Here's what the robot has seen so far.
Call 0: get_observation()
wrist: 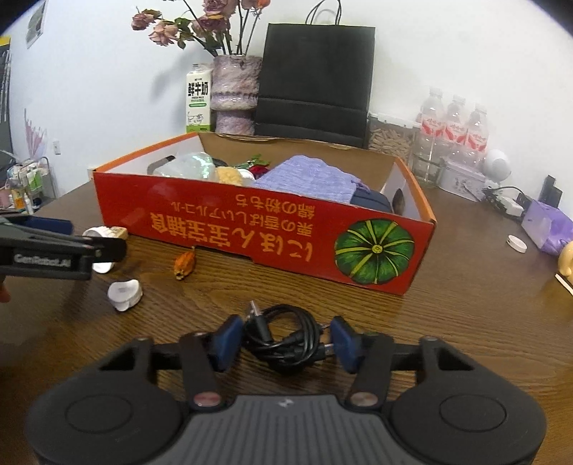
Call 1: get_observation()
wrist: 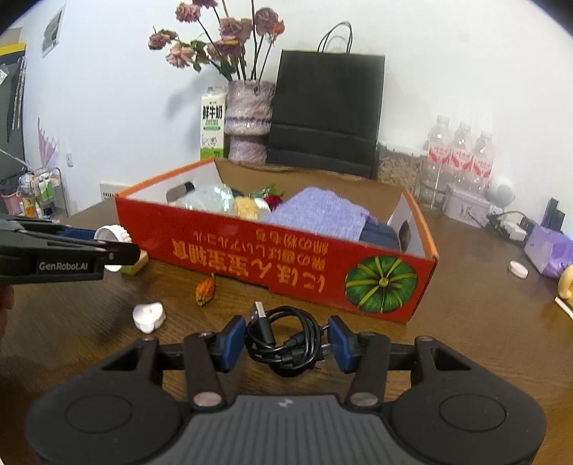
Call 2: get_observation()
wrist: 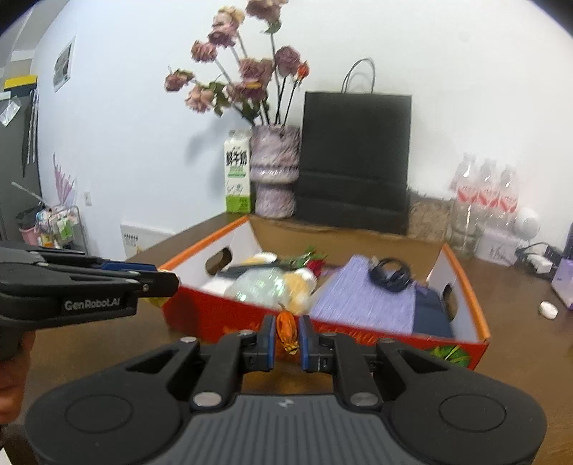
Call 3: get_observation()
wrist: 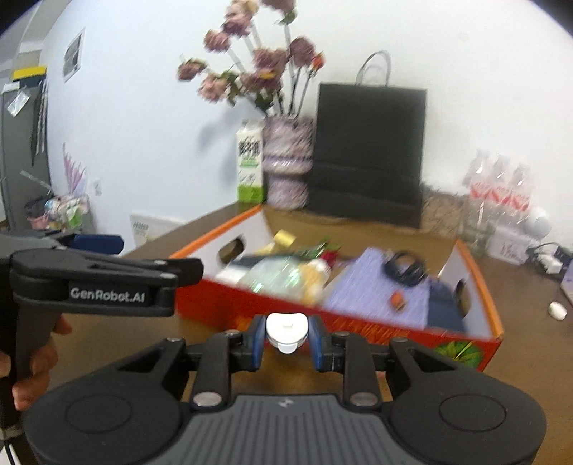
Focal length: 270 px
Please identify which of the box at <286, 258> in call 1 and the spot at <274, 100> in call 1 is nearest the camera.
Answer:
That would be the box at <286, 258> in call 1.
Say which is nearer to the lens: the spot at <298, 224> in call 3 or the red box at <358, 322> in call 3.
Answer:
It looks like the red box at <358, 322> in call 3 is nearer.
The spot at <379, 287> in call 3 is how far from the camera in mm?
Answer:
269 millimeters or so.
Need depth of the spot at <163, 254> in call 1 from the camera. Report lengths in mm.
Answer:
Roughly 263 millimeters from the viewpoint.
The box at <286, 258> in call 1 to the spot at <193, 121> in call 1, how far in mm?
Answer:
Just about 778 millimeters.
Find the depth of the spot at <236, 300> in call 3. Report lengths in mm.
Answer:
232 millimeters from the camera.
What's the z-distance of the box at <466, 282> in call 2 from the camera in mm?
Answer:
I'd estimate 247 millimeters.
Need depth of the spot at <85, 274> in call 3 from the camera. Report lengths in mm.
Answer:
About 90 millimeters.
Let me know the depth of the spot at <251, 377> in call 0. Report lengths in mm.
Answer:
Approximately 137 millimeters.
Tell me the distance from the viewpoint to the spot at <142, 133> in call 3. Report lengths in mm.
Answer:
The spot at <142, 133> in call 3 sits about 944 millimeters away.
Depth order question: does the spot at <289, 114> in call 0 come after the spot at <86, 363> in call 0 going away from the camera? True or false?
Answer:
True
